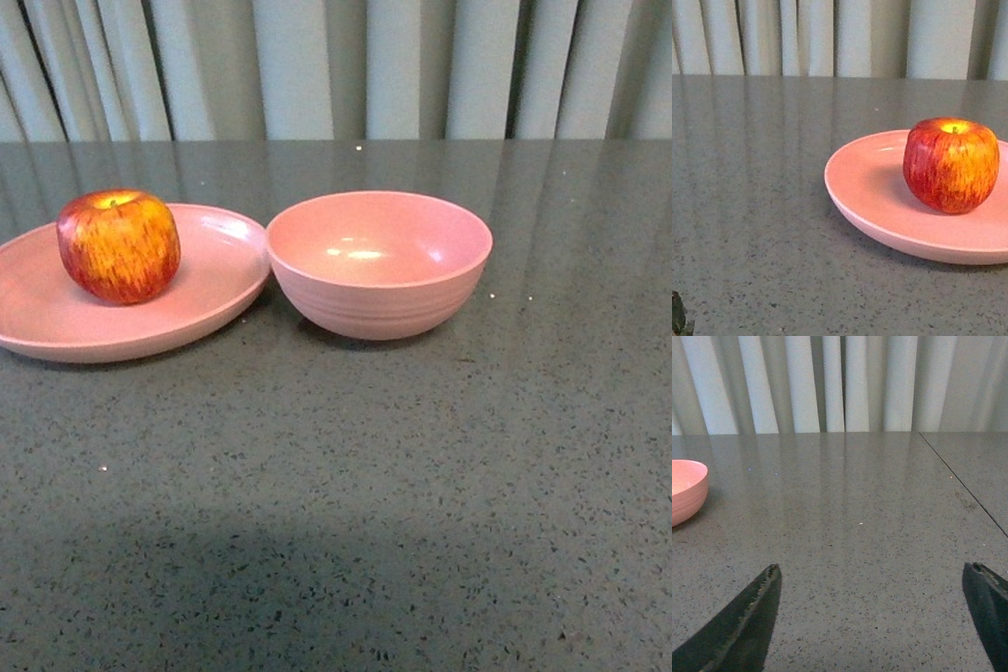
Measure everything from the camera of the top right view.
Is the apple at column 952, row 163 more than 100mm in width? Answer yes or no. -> No
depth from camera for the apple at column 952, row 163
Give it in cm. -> ~31.7cm
